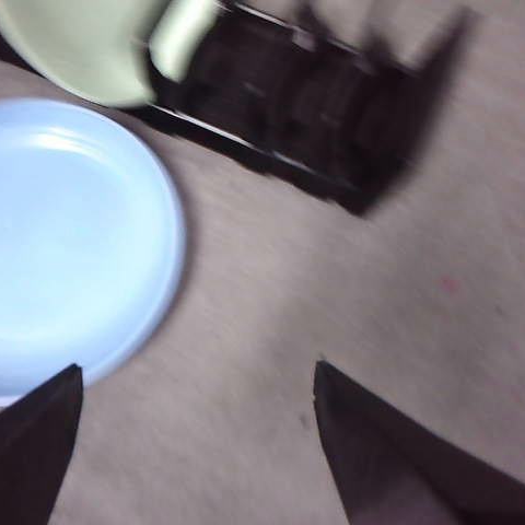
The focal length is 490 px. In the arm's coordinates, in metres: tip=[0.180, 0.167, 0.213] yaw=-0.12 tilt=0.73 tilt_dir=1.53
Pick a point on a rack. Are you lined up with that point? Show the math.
Rack: at (307, 104)
Spot straight below the gripper: (217, 417)
Gap right in the image ≈ 0.066 m
Gap up in the image ≈ 0.211 m
Image right, in the arm's axes = (cos(yaw), sin(yaw)) = (cos(-0.12), sin(-0.12)) = (0.993, -0.120)
Image up, in the arm's axes = (-sin(yaw), cos(yaw)) = (0.120, 0.993)
Move = gap right × image right + gap up × image up = 0.066 × (0.993, -0.120) + 0.211 × (0.120, 0.993) = (0.091, 0.202) m
Goal = tip + move = (0.180, 0.167) + (0.091, 0.202) = (0.271, 0.369) m
Distance to move = √(0.091² + 0.202²) = 0.222 m
Lined up (within 0.02 m)? 0.222 ≥ 0.02, so no
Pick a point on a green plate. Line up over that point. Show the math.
Green plate: at (90, 37)
Spot straight below the gripper: (217, 417)
Gap right in the image ≈ -0.079 m
Gap up in the image ≈ 0.231 m
Image right, in the arm's axes = (cos(yaw), sin(yaw)) = (cos(-0.12), sin(-0.12)) = (0.993, -0.120)
Image up, in the arm's axes = (-sin(yaw), cos(yaw)) = (0.120, 0.993)
Move = gap right × image right + gap up × image up = -0.079 × (0.993, -0.120) + 0.231 × (0.120, 0.993) = (-0.051, 0.239) m
Goal = tip + move = (0.180, 0.167) + (-0.051, 0.239) = (0.129, 0.406) m
Distance to move = √((-0.051)² + 0.239²) = 0.244 m
Lined up before the move (within 0.02 m)? 0.244 ≥ 0.02, so no
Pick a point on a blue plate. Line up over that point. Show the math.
Blue plate: at (13, 246)
Spot straight below the gripper: (217, 417)
Gap right in the image ≈ -0.135 m
Gap up in the image ≈ 0.108 m
Image right, in the arm's axes = (cos(yaw), sin(yaw)) = (cos(-0.12), sin(-0.12)) = (0.993, -0.120)
Image up, in the arm's axes = (-sin(yaw), cos(yaw)) = (0.120, 0.993)
Move = gap right × image right + gap up × image up = -0.135 × (0.993, -0.120) + 0.108 × (0.120, 0.993) = (-0.121, 0.123) m
Goal = tip + move = (0.180, 0.167) + (-0.121, 0.123) = (0.059, 0.290) m
Distance to move = √((-0.121)² + 0.123²) = 0.173 m
Lined up before the move (within 0.02 m)? 0.173 ≥ 0.02, so no
